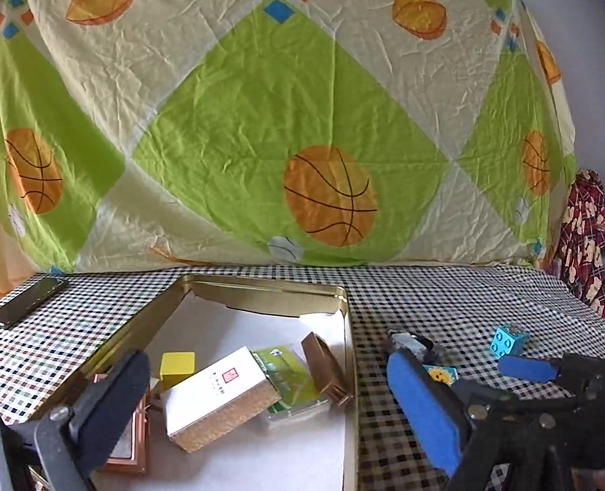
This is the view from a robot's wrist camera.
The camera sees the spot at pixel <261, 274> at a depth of forty-five centimetres.
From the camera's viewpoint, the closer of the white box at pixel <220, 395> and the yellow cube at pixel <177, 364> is the white box.
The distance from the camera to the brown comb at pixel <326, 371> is twenty centimetres.
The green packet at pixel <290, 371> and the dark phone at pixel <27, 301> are forty-two centimetres apart.
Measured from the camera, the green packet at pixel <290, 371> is twenty-one centimetres away.
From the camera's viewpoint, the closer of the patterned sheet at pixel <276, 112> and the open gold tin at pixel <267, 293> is the open gold tin.
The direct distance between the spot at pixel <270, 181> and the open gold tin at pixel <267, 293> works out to seventeen centimetres.
